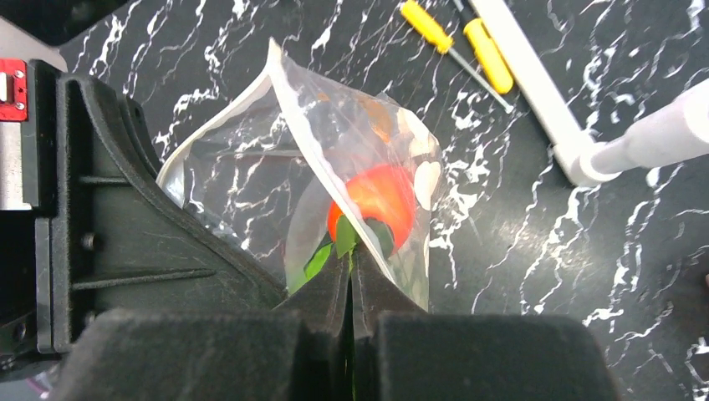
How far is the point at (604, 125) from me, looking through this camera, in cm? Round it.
Looks like 35 cm.

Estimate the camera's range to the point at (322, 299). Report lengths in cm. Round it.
It's 9 cm away.

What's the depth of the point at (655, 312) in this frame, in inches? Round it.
I'd estimate 13 in.

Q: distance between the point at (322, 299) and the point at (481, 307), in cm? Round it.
It's about 31 cm.

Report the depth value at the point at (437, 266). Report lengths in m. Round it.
0.37 m or so.

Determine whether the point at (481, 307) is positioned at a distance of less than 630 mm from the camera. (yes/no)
Yes

